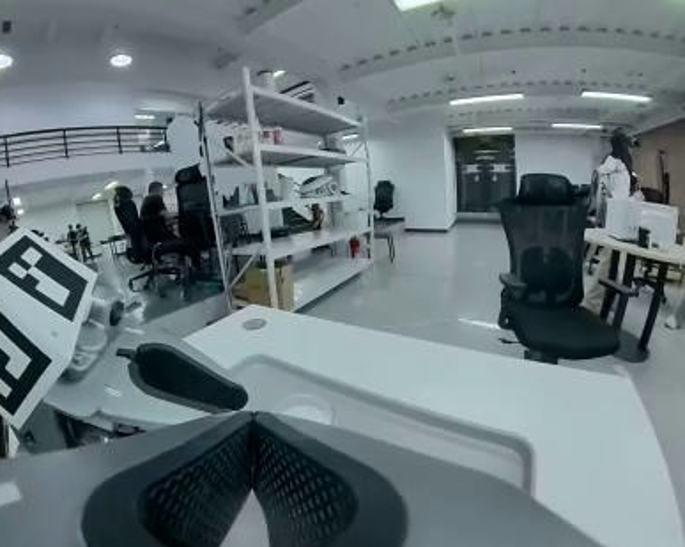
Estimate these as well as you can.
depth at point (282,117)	2.22 meters
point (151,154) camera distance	5.82 meters
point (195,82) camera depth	5.48 meters
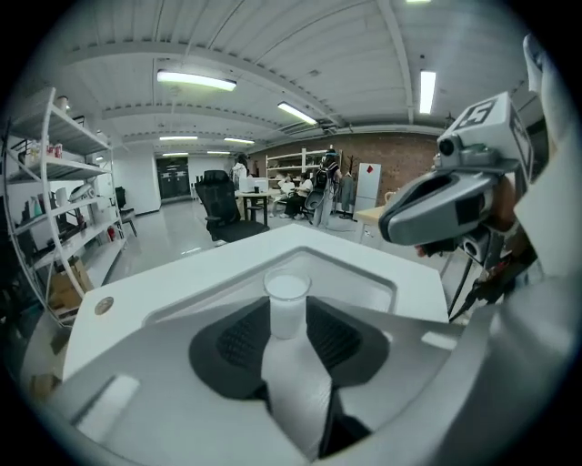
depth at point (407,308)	0.18 meters
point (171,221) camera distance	2.94 meters
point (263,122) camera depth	3.30 meters
